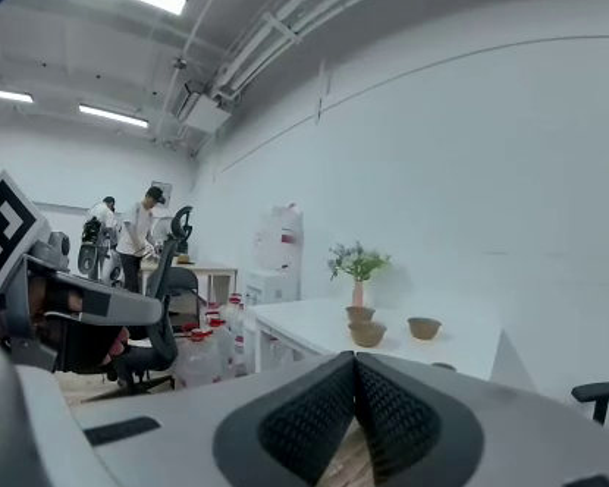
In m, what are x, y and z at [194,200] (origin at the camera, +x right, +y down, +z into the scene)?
(-2.499, -0.964, 4.931)

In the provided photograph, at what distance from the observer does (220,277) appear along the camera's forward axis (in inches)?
117.06

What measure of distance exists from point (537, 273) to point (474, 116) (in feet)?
2.57

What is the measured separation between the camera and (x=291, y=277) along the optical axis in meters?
1.64

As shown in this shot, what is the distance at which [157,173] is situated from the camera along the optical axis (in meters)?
4.97

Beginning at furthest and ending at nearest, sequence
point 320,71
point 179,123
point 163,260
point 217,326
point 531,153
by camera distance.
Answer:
point 179,123 → point 320,71 → point 217,326 → point 163,260 → point 531,153

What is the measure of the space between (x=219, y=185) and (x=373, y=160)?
2.96 m

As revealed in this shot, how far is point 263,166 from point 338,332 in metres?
2.10

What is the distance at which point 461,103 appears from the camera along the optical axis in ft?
2.72

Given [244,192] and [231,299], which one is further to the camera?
[244,192]

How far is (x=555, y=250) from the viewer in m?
0.50

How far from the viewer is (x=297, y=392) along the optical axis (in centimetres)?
6.9

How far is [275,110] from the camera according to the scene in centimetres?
238.8

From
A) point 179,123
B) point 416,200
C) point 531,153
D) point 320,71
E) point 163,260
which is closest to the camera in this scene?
point 531,153

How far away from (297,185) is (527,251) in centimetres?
163.6

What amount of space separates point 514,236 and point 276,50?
2.39 meters

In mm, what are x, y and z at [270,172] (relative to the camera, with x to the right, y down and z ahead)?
(-355, -718, 2243)

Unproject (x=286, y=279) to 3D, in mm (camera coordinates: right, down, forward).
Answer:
(-131, 260, 1621)

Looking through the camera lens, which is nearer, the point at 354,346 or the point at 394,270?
the point at 354,346

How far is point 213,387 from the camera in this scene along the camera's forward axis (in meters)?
0.07

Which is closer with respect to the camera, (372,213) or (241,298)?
(372,213)

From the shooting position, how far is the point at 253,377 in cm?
8.0

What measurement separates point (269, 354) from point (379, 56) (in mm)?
2001
